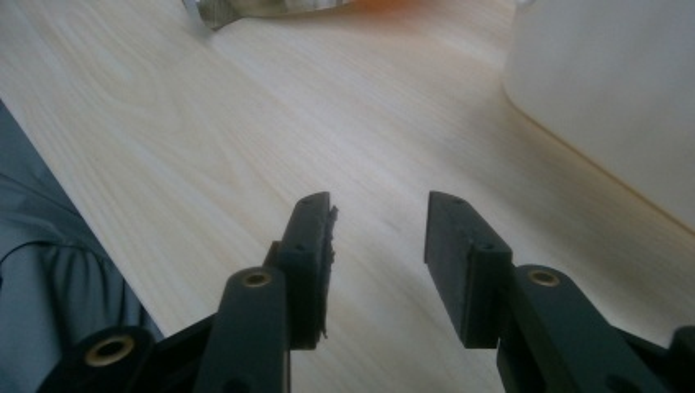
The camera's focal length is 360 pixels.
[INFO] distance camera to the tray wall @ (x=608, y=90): 5 in
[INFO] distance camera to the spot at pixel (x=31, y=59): 9 in
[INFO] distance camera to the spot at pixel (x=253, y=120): 7 in
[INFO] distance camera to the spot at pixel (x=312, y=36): 8 in
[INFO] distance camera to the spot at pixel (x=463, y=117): 6 in
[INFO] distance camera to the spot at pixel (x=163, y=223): 6 in
